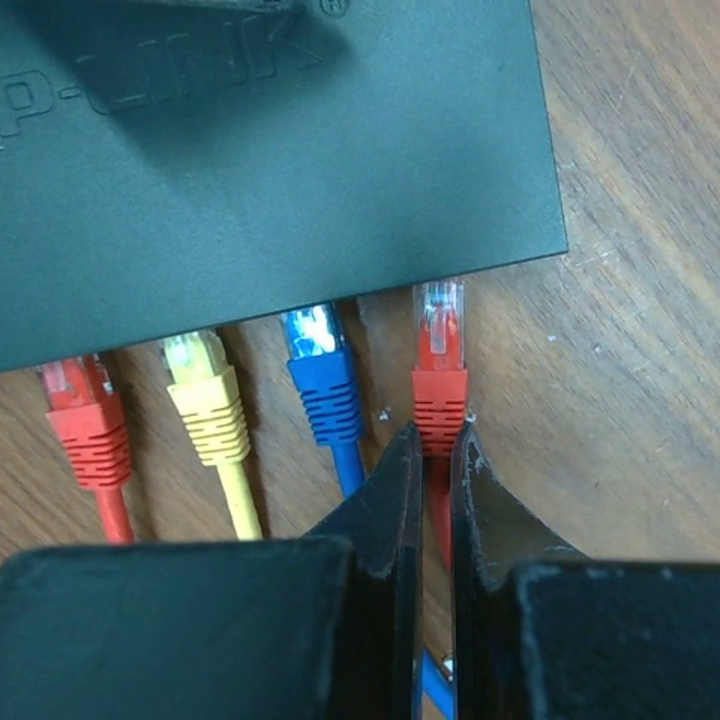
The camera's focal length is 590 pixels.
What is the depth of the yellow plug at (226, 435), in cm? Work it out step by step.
True size ≈ 1.2 cm
Endpoints: (193, 442), (246, 431)
Size in pixels = √((246 − 193)² + (442 − 431)²) = 54 px
Depth = focal length × true size ÷ size in pixels = 590 × 1.2 ÷ 54 = 13.1 cm
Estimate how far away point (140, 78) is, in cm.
10.9
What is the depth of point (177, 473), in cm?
15.6
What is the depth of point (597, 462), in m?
0.155
